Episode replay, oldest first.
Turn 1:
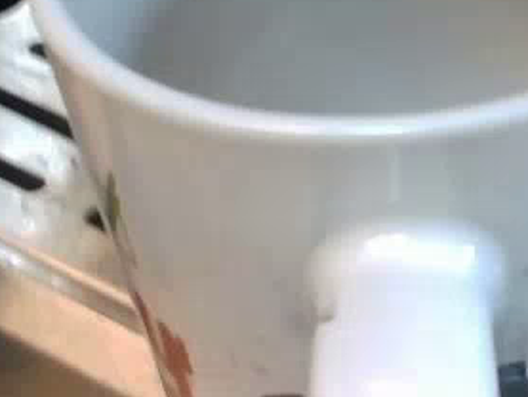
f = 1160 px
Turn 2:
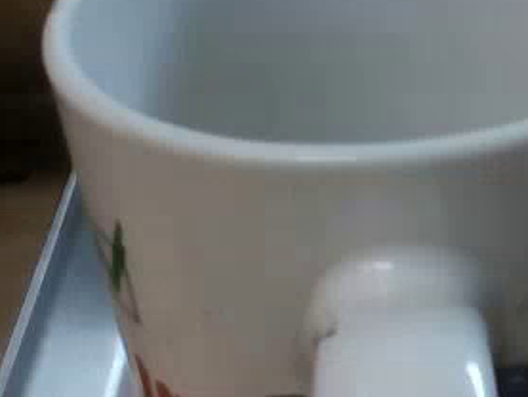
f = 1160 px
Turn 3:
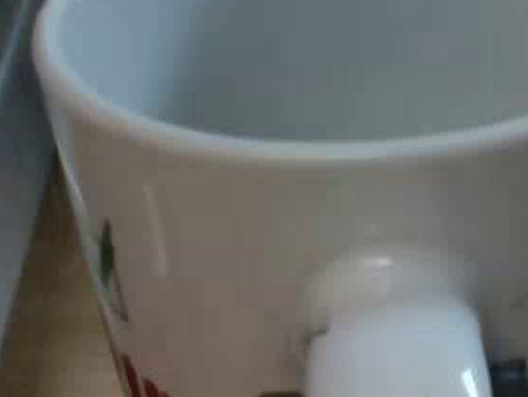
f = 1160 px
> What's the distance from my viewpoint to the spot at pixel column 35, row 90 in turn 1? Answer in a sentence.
The scene depth at the spot at pixel column 35, row 90 in turn 1 is 25.9 cm.
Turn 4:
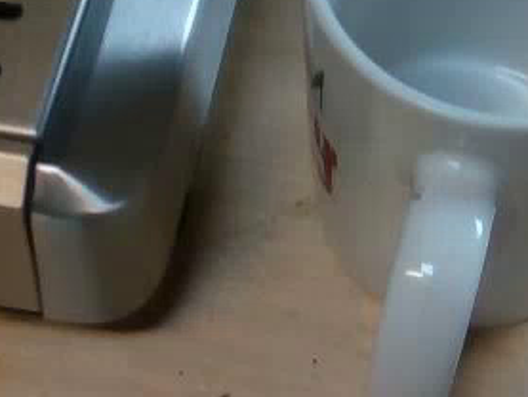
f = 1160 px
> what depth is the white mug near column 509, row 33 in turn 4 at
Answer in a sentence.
The distance between the lens and the white mug near column 509, row 33 in turn 4 is 29.9 cm.
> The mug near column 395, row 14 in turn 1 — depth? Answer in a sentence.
As far as I can tell, the mug near column 395, row 14 in turn 1 is 17.2 cm from the camera.
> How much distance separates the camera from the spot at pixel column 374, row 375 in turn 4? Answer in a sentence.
The range from the camera to the spot at pixel column 374, row 375 in turn 4 is 21.6 cm.
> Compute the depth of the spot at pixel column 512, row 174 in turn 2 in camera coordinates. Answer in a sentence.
From the lens, the spot at pixel column 512, row 174 in turn 2 is about 10.8 cm away.
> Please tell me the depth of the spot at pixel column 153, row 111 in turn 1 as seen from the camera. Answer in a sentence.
Seen from the camera, the spot at pixel column 153, row 111 in turn 1 lies at a depth of 11.0 cm.
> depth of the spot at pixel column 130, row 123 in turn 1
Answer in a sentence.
The scene depth at the spot at pixel column 130, row 123 in turn 1 is 11.3 cm.
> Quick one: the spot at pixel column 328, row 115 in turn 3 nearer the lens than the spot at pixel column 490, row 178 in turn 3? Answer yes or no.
no
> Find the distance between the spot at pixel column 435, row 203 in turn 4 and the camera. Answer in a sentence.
The spot at pixel column 435, row 203 in turn 4 has a depth from the camera of 21.2 cm.
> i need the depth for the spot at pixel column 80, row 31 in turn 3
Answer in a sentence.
The z-distance from the camera to the spot at pixel column 80, row 31 in turn 3 is 14.4 cm.
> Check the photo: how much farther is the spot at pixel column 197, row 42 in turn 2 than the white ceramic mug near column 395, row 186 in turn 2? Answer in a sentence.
With the white ceramic mug near column 395, row 186 in turn 2 set to zero depth, the spot at pixel column 197, row 42 in turn 2 sits at 5.9 cm.
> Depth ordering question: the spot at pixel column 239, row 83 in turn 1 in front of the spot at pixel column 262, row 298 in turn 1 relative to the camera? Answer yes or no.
no
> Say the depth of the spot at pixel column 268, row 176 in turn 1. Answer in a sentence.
In camera coordinates, the spot at pixel column 268, row 176 in turn 1 has a depth of 10.6 cm.
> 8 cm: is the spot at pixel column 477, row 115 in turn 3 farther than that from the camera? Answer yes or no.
yes
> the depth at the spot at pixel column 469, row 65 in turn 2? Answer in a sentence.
Looking through the camera, the spot at pixel column 469, row 65 in turn 2 is about 17.4 cm away.
